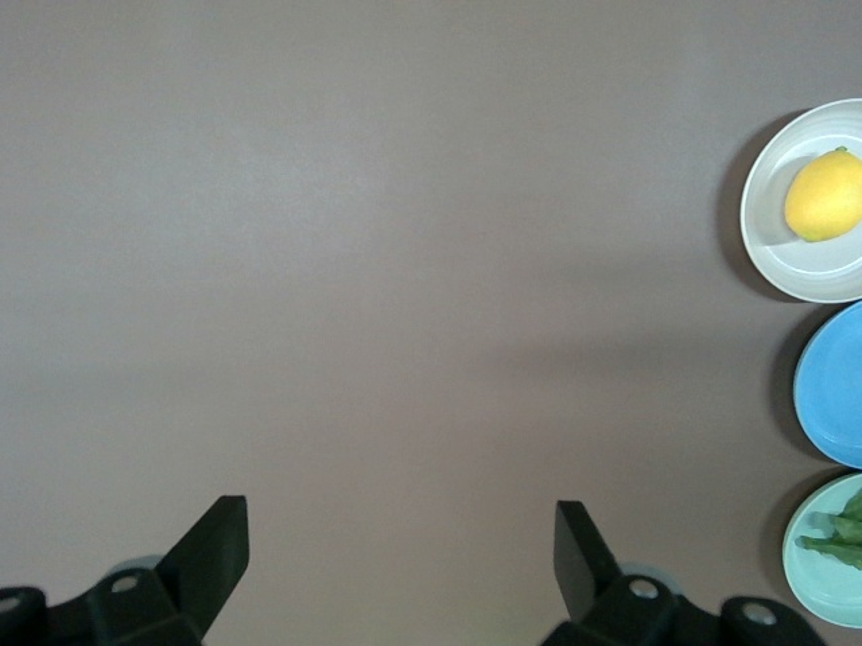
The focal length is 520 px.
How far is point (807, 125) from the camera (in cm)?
50.7
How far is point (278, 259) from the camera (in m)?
0.56
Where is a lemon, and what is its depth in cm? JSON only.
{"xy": [824, 195], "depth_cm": 47.8}
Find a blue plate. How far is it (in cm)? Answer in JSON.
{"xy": [827, 386], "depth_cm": 56.1}
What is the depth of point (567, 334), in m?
0.57
